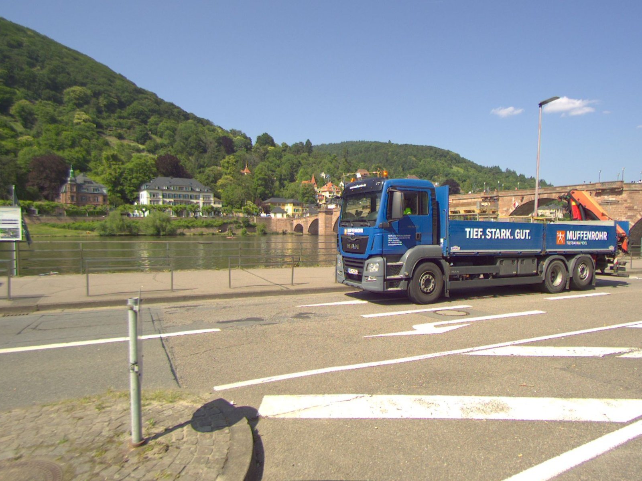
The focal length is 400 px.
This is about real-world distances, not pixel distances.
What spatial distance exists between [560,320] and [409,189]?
4.33 meters

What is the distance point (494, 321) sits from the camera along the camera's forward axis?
7.11 metres

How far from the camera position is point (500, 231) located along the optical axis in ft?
35.8

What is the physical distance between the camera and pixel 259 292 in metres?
11.0

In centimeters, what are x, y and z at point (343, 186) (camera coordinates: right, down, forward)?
(63, -144, 1097)

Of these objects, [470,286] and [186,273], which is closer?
[470,286]

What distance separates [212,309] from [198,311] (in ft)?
0.94

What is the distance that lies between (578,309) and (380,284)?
426cm

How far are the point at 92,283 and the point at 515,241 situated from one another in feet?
39.5

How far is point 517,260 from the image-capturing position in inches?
447

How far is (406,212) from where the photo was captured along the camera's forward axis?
380 inches

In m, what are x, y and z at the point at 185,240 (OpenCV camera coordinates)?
(-4.99, -0.01, 14.79)

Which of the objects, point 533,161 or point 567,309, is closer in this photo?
point 567,309

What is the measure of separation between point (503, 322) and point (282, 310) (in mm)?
4372

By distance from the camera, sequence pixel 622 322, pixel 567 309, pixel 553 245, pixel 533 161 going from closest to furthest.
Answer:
pixel 622 322, pixel 567 309, pixel 553 245, pixel 533 161

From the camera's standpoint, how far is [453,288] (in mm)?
11756

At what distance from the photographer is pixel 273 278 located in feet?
41.3

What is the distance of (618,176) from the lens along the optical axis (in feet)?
244

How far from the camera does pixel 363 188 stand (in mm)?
10244

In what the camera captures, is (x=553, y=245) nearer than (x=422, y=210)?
No

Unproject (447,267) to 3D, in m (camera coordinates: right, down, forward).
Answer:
(3.28, 0.68, 10.09)

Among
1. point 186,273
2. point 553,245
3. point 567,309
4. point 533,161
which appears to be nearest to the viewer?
point 567,309

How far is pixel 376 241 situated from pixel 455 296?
2686 mm
